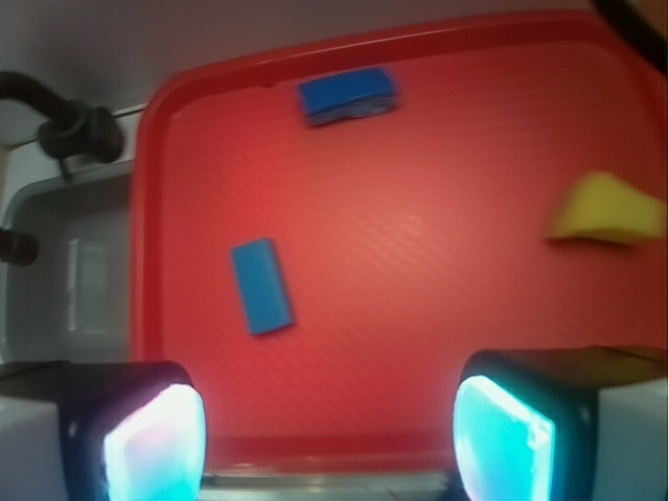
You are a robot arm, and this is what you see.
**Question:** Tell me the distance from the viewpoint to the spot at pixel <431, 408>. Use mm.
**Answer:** 216 mm

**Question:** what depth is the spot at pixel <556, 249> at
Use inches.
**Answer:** 8.6 in

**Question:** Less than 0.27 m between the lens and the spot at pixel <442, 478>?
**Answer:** yes

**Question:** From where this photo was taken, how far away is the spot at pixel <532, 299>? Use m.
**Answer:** 0.217 m

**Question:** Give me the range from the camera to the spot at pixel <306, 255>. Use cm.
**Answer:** 24.9 cm

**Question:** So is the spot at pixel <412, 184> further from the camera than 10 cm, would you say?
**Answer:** yes

